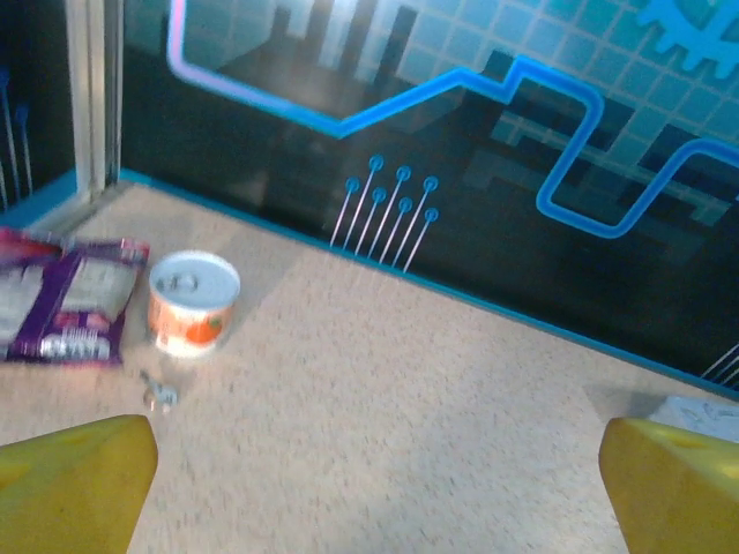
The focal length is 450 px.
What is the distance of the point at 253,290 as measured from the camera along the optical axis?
495mm

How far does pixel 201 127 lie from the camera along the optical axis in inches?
21.98

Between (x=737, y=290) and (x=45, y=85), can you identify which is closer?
(x=45, y=85)

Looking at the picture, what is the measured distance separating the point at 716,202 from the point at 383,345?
1.445 ft

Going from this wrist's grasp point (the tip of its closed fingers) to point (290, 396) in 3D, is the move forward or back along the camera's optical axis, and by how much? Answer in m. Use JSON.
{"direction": "forward", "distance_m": 0.313}

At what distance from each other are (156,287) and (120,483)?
1.041 ft

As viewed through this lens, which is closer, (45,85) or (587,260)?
(45,85)

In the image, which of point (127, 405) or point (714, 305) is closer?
point (127, 405)

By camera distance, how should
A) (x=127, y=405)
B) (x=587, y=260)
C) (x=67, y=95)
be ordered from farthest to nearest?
(x=587, y=260) > (x=67, y=95) > (x=127, y=405)

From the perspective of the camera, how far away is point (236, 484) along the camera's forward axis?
1.089ft

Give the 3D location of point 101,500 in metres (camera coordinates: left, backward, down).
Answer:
(0.046, -0.077, 0.039)

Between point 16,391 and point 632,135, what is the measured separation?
0.638 meters

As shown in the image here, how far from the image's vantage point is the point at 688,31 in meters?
0.446

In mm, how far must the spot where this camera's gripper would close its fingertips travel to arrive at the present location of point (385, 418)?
346

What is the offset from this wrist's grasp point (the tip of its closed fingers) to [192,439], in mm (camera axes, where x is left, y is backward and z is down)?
(139, -254, 92)

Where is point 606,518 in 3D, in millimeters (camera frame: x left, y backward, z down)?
(-224, -420, 229)

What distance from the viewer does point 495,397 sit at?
0.495 meters

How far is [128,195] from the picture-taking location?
551mm

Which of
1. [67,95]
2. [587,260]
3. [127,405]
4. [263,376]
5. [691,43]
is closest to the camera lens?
[127,405]

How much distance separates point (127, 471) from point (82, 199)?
21.91 inches

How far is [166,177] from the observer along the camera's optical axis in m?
0.603

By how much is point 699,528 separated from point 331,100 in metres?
0.526

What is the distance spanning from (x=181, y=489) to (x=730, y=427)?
537 millimetres

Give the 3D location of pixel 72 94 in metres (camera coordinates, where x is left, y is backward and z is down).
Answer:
(0.339, -0.506, -0.208)

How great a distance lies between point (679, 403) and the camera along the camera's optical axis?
472mm

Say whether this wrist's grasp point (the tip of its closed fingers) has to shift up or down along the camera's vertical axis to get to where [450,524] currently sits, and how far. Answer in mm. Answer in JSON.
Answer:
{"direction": "down", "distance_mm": 169}

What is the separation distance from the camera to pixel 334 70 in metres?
0.505
